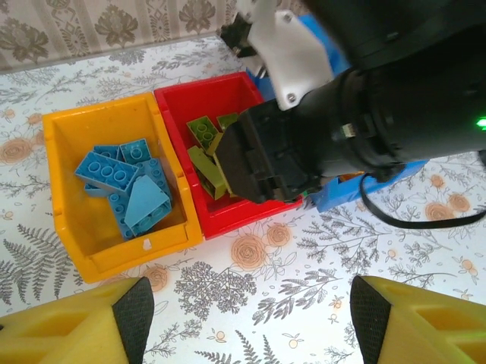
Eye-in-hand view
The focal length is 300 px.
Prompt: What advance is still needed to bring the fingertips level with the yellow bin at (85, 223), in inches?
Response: Around 7.3 in forward.

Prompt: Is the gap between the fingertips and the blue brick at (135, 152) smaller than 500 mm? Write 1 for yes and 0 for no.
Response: 1

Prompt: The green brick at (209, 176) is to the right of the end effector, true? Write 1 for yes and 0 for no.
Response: 0

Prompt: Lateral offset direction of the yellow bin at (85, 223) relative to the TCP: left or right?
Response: Pretty sure it's left.

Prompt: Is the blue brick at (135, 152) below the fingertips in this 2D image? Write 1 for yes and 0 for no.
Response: 0.

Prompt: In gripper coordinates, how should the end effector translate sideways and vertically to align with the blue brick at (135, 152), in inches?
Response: To center the blue brick at (135, 152) on the tool axis, the gripper moves 5.5 in to the left and 2.1 in down.

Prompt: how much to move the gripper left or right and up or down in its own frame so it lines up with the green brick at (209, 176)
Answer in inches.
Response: Move 1.7 in to the left and 2.9 in down.

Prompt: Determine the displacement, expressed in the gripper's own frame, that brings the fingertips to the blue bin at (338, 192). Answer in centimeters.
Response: Measured from the fingertips in the gripper's own frame, the blue bin at (338, 192) lies 9.9 cm to the right, 8.0 cm down and 21.7 cm forward.

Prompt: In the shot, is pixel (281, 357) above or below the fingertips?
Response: Pixel (281, 357) appears below the fingertips in the shot.

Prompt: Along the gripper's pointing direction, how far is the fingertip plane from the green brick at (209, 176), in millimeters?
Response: Approx. 244 mm.

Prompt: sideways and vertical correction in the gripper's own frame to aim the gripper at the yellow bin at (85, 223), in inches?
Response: In the gripper's own frame, pointing the fingers straight at the yellow bin at (85, 223) calls for a shift of 6.6 in to the left and 3.9 in down.

